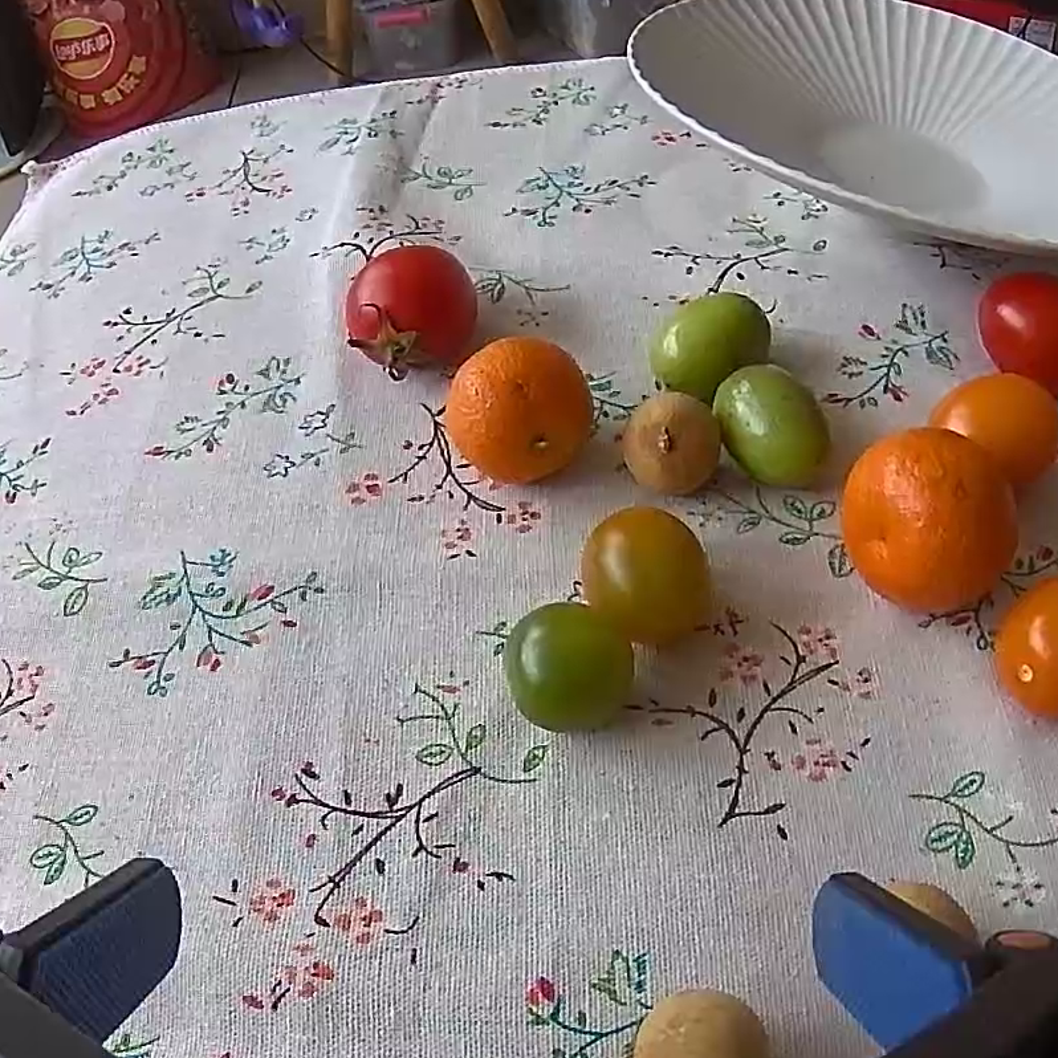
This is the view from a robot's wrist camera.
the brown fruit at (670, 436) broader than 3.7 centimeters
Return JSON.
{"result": false}
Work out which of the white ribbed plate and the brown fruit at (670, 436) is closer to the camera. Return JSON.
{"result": "brown fruit"}
